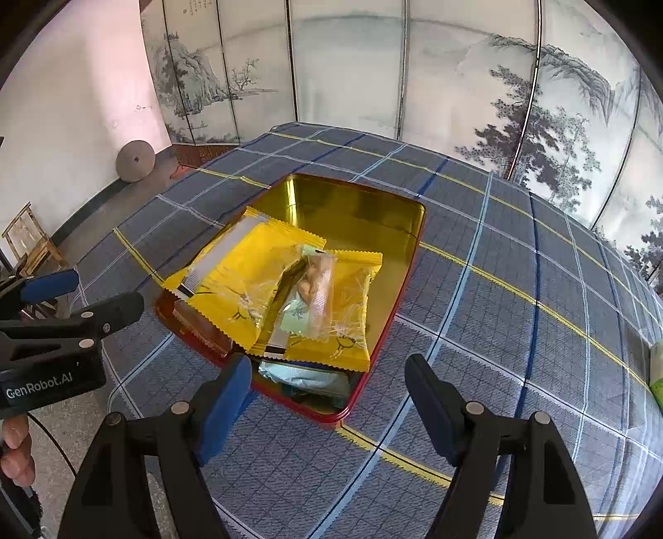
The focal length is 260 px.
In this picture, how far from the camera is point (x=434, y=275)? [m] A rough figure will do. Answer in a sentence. Point (x=434, y=275) has a depth from the camera of 0.25 m.
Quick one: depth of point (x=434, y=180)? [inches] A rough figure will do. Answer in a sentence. From the viewpoint of this photo, point (x=434, y=180) is 15 in away.
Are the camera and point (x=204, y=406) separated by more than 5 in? no
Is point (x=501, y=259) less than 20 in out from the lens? yes
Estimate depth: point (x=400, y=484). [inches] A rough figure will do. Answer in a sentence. Seen from the camera, point (x=400, y=484) lies at a depth of 5 in.
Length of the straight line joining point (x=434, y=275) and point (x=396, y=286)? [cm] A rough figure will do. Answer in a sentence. Measured point to point, point (x=434, y=275) and point (x=396, y=286) are 5 cm apart.
